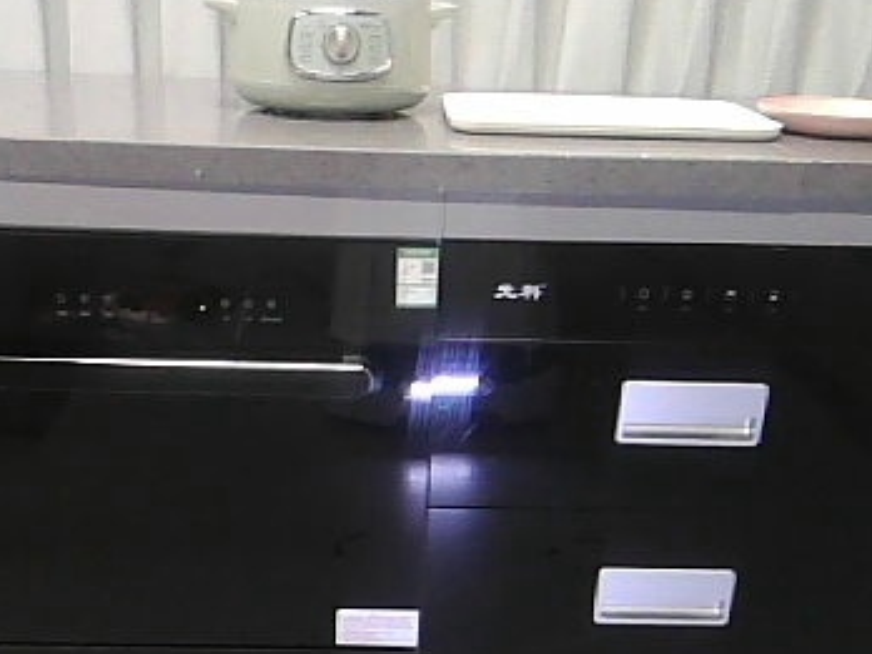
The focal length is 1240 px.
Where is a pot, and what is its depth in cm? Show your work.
Position in the image: (316, 51)
Edge pixels: (229, 50), (429, 50)
Span in pixels = 429 - 229 = 200 px
True span ≈ 23.5 cm
Distance from the camera = focal length · true span / span in pixels = 1240 · 23.5 / 200 = 145.7 cm
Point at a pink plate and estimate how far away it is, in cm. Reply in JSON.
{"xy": [805, 114], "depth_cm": 141.5}
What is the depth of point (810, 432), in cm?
141.5
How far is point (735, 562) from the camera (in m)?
1.486
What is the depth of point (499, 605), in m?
1.503
